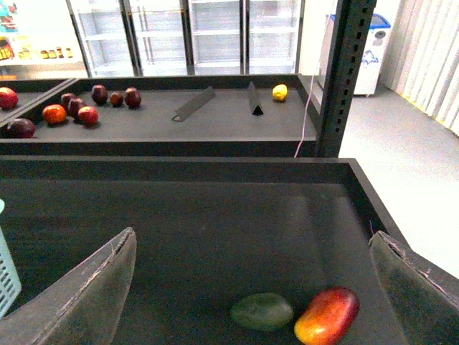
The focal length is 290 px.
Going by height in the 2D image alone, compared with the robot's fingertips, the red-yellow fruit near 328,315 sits lower.
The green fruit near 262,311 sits 0.39m from the gripper's fingertips.
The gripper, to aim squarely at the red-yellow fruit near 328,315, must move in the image down.
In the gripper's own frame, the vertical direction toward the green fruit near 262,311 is down.
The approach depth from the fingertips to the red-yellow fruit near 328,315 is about 0.19m.
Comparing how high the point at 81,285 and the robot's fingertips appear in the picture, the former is lower.
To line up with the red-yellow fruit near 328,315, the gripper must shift right.
